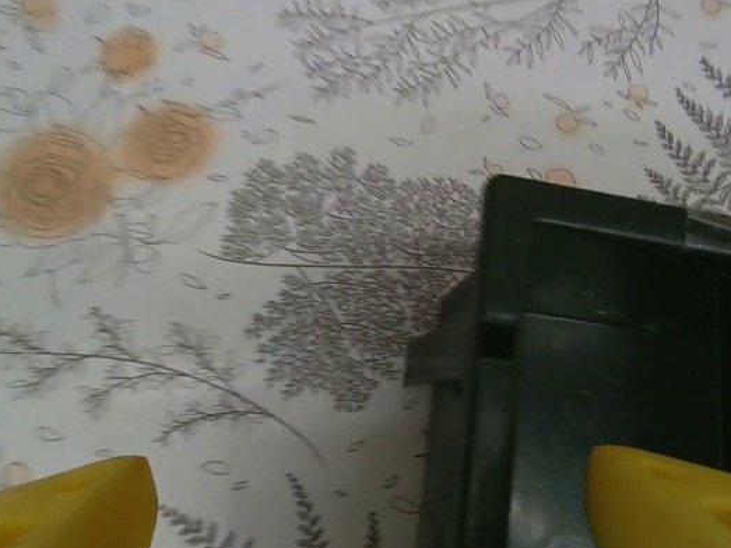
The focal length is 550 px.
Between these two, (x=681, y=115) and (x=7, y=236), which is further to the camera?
(x=681, y=115)

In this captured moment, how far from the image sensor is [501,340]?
0.105 metres

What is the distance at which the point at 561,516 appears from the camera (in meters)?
0.171

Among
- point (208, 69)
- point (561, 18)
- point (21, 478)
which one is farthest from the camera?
point (561, 18)

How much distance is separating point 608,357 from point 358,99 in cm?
12.6

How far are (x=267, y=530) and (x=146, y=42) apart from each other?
0.174m

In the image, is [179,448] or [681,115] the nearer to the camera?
[179,448]

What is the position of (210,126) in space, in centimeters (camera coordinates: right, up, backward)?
(-5.5, 5.2, -19.2)

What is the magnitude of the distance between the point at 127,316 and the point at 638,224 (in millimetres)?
148

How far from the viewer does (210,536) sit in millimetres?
161

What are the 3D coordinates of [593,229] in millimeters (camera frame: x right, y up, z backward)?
(47, 9, -114)

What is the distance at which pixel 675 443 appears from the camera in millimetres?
179

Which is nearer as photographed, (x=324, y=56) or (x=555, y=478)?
(x=555, y=478)

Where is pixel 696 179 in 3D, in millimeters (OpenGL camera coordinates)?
(126, 36, -207)

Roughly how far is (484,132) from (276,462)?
13.7 centimetres

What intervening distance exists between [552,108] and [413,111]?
54 millimetres

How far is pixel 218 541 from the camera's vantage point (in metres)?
0.161

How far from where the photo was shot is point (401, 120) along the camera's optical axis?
201 millimetres

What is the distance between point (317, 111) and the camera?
7.80 inches

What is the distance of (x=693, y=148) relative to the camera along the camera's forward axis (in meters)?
0.210

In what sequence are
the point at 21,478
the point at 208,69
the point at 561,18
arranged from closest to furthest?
the point at 21,478 < the point at 208,69 < the point at 561,18

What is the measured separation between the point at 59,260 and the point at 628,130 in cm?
21.0

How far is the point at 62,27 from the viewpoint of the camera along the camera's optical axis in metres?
0.196
